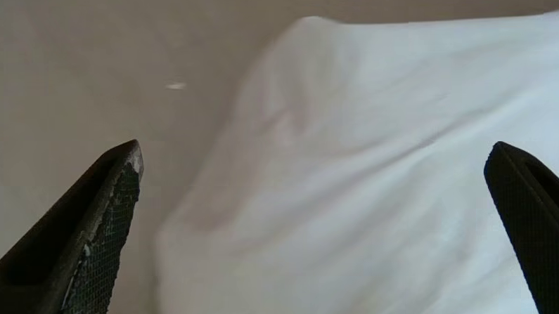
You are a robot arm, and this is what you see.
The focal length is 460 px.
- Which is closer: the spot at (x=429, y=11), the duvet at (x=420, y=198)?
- the duvet at (x=420, y=198)
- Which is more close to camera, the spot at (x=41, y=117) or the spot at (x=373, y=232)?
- the spot at (x=373, y=232)
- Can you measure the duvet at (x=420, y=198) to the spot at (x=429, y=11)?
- 48.9 inches
